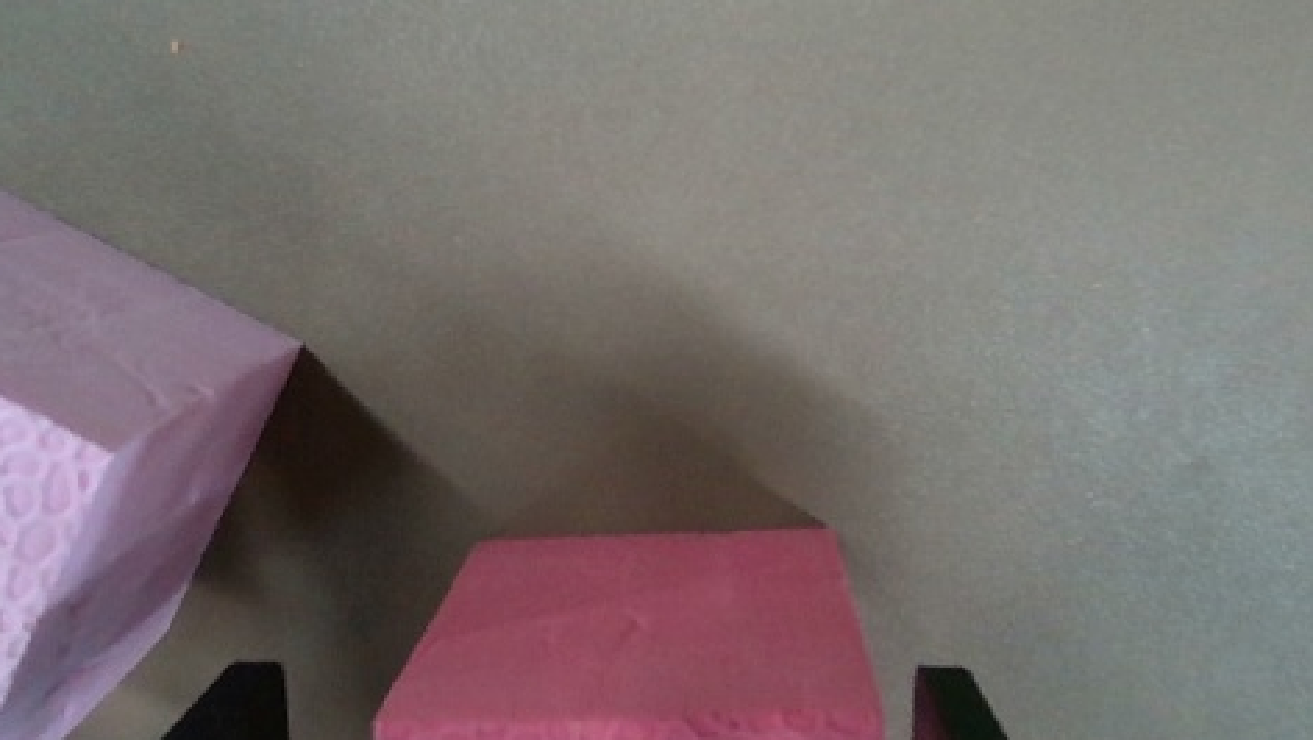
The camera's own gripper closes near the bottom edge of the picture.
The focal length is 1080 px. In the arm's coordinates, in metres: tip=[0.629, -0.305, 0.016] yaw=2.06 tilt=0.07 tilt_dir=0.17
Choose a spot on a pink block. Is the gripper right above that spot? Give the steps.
Pink block: pixel (632, 724)
Spot straight below the gripper: (600, 728)
Error right in the picture: about 0.007 m
Error up in the picture: about 0.022 m
Picture right, in the arm's axes = (cos(yaw), sin(yaw)) = (cos(2.06), sin(2.06)) = (-0.470, 0.883)
Picture up, in the arm's axes = (-sin(yaw), cos(yaw)) = (-0.883, -0.470)
Move = error right * picture right + error up * picture up = 0.007 * (-0.470, 0.883) + 0.022 * (-0.883, -0.470) = (-0.023, -0.004) m
New position = tip + move = (0.629, -0.305) + (-0.023, -0.004) = (0.606, -0.309) m
Length of the move = sqrt((-0.023)^2 + (-0.004)^2) = 0.023 m
Lined up (within 0.02 m)? 0.023 >= 0.02, so no
